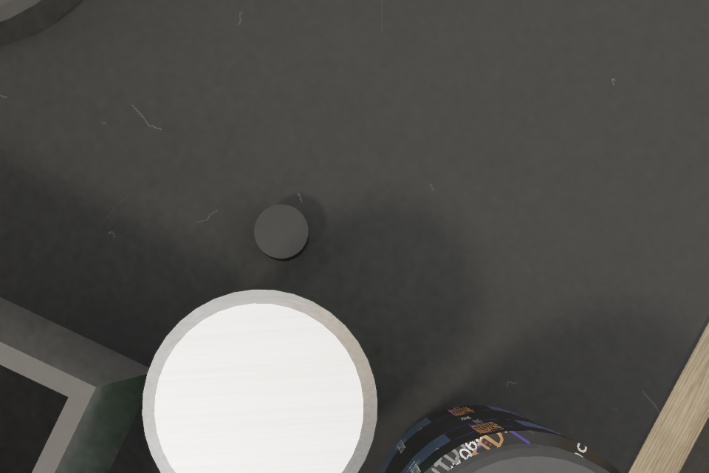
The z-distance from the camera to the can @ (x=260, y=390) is 33.8 cm.
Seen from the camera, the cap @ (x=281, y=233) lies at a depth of 44.4 cm.
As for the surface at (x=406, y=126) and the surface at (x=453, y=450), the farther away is the surface at (x=406, y=126).
